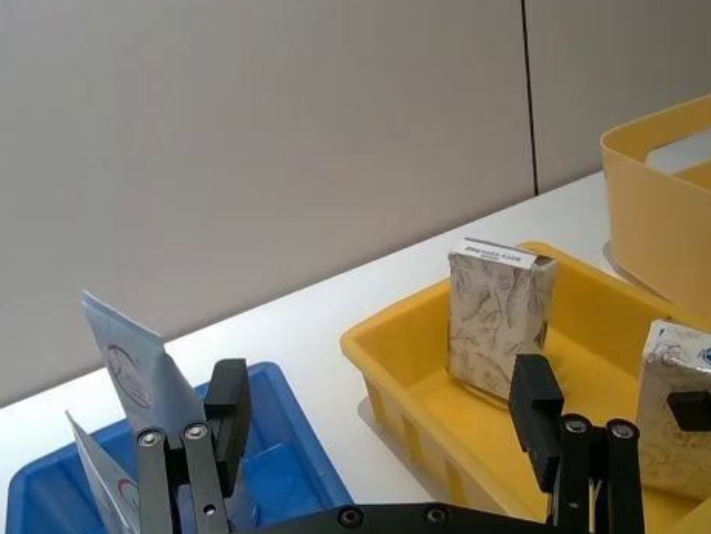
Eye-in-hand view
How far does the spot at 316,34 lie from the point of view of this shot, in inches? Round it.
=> Roughly 21in.
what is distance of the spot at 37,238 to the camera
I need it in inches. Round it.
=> Around 19in.
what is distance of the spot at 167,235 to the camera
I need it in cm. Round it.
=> Roughly 53cm.
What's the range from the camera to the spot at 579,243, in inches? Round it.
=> I'd estimate 24in.
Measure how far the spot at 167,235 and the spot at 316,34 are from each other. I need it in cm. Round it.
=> Straight line: 21cm.
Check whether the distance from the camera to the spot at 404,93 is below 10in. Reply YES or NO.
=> NO
